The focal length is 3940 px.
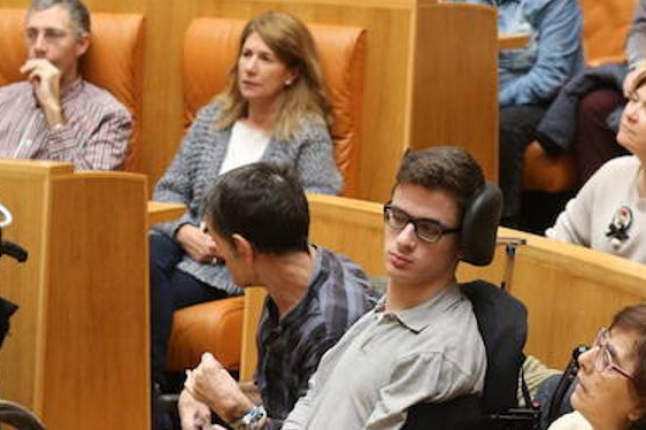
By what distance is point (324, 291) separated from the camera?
6.29 meters

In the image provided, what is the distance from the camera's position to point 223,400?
6433mm

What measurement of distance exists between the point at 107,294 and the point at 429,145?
1633 millimetres

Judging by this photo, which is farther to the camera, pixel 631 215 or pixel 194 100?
pixel 194 100

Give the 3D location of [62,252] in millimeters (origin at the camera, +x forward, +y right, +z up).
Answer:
(7960, -526, -75)

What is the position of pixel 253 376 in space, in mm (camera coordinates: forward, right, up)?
(6975, -123, -286)

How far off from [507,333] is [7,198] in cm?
241

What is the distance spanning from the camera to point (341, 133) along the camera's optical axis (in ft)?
30.4

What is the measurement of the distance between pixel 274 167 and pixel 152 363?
7.61 ft

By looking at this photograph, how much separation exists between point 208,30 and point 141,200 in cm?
134

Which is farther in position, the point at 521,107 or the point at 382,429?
the point at 521,107

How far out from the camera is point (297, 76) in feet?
29.5

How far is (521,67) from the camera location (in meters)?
10.6

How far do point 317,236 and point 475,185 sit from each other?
7.36 feet

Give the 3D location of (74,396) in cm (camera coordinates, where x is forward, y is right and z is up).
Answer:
(807, -51, -37)

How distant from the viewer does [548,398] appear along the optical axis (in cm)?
582

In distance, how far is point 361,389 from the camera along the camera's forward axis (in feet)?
18.9

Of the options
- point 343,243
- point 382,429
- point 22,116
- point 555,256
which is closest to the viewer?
point 382,429

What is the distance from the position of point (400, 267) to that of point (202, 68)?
383 cm

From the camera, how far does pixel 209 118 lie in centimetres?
916

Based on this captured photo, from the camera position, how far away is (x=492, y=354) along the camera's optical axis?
570 centimetres

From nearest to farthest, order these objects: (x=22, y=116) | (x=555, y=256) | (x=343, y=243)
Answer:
(x=555, y=256), (x=343, y=243), (x=22, y=116)

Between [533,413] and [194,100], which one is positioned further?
[194,100]
